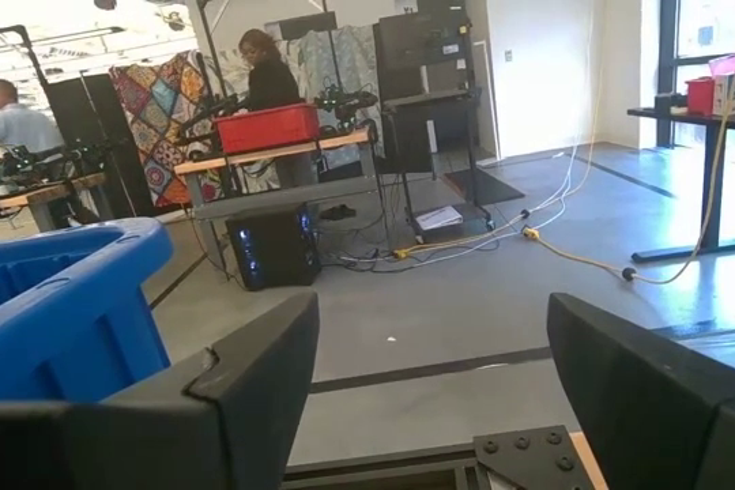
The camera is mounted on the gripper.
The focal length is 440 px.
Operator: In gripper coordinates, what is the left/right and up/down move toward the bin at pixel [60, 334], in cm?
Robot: 12.3 left, 2.5 down
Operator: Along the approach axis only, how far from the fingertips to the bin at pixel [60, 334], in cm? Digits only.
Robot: 3.0
